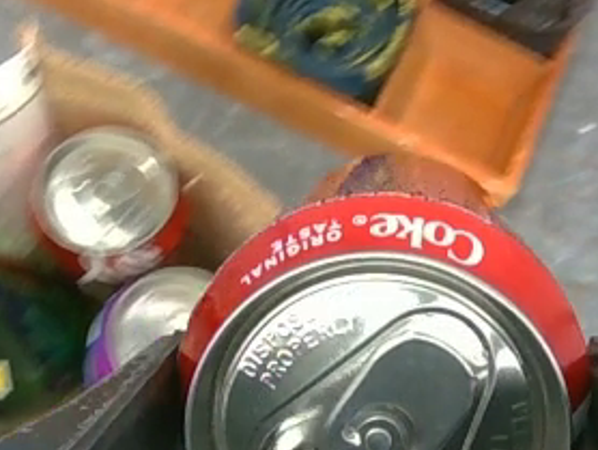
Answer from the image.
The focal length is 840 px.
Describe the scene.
A red Coke can is seen close up from above, between dark gripper jaws. To the left are a red can and a purple one beside a brown cardboard-like container. Behind them, an orange tray holding a dark blue and yellow item sits on a grey surface.
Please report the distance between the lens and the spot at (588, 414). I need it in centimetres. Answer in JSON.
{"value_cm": 12.5}
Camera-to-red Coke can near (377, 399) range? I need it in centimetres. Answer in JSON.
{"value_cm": 11.4}
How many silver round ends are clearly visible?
Three
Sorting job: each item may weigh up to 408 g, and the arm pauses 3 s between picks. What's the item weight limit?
The item weight limit is 408 g.
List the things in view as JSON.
["red Coke can", "red can with silver end", "purple can with silver end", "brown cardboard-like container", "orange tray", "dark blue and yellow item", "whitish item at the left edge", "dark gripper jaws"]
